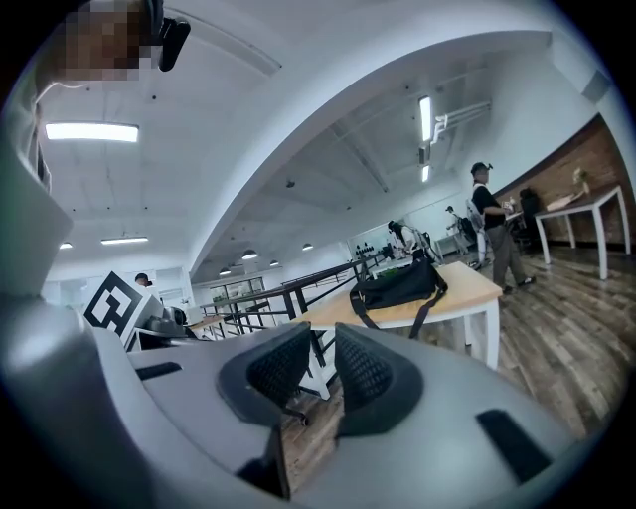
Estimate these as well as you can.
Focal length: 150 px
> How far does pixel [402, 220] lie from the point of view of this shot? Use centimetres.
524.5
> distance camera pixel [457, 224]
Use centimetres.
399.6
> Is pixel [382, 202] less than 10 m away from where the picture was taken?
Yep.
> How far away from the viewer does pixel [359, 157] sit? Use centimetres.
346.4
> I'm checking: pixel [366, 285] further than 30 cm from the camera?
Yep.
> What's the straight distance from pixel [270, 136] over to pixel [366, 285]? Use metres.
1.512
